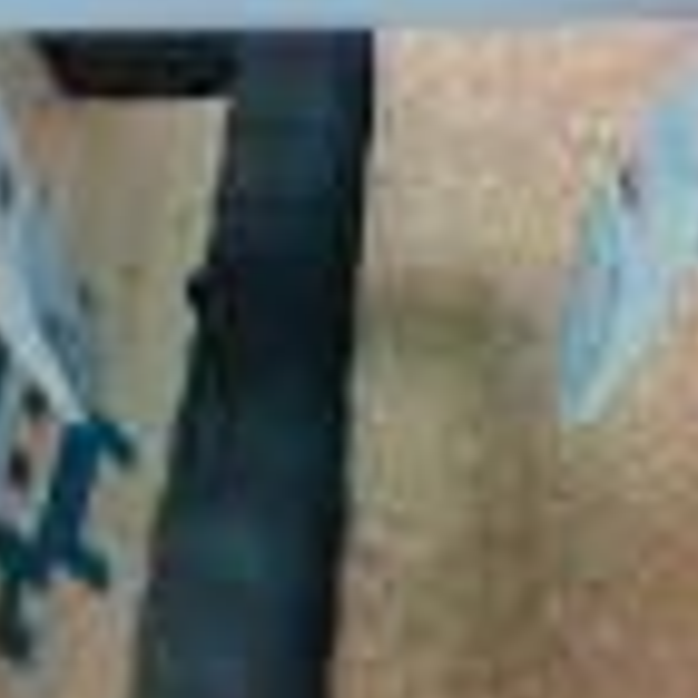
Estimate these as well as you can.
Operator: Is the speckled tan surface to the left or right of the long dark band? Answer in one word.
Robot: Right
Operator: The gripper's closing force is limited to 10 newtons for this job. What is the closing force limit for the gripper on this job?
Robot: The closing force limit is 10 newtons.
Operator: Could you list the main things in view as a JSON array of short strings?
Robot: ["gripper fingers", "dark segmented band", "speckled tan surface", "smooth beige surface", "blue markings"]
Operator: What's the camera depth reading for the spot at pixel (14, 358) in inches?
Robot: 8.7 in
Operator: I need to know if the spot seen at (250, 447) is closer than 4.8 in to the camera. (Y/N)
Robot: N
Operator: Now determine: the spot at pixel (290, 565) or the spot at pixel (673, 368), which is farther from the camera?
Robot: The spot at pixel (673, 368)
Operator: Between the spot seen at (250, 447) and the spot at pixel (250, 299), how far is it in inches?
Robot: 1.1 in
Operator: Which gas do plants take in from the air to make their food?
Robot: Carbon dioxide
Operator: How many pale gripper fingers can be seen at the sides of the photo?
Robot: Two fingers
